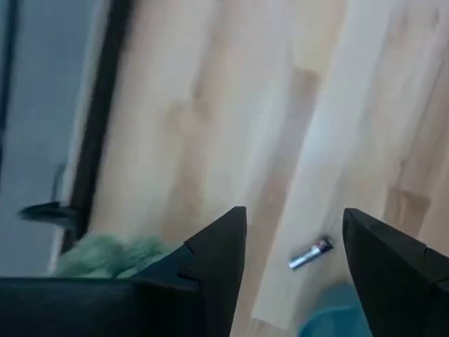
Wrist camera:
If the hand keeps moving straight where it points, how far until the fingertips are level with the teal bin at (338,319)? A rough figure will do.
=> 14 centimetres
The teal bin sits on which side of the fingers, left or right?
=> right
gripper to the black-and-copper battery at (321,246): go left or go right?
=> right
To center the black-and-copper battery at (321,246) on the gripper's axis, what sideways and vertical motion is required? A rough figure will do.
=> 4 centimetres right / 12 centimetres down
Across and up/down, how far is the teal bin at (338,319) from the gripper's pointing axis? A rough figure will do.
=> 6 centimetres right / 19 centimetres down
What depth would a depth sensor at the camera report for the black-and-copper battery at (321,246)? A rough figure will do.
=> 31 centimetres
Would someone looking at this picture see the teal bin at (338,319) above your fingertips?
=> no
